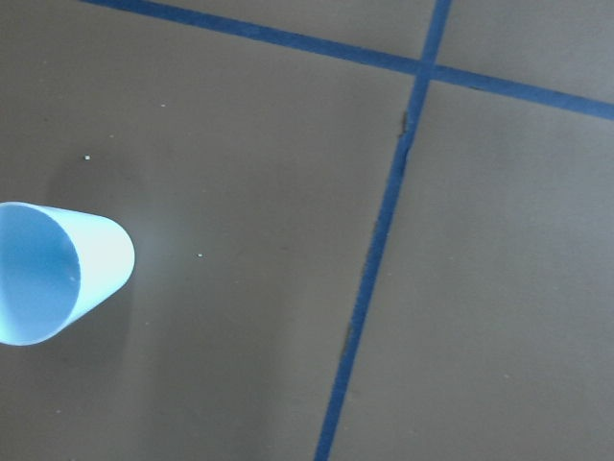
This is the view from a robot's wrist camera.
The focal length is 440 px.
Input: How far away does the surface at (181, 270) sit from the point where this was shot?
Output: 31.6 centimeters
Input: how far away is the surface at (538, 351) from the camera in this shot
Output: 30.3 centimeters
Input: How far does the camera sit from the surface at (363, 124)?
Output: 30.1 centimeters
